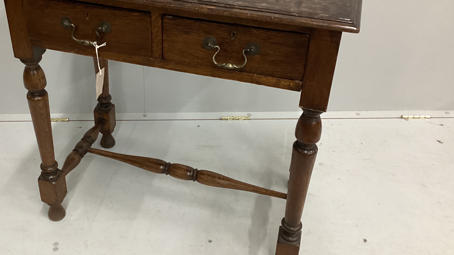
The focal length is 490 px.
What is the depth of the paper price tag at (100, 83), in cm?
169.8
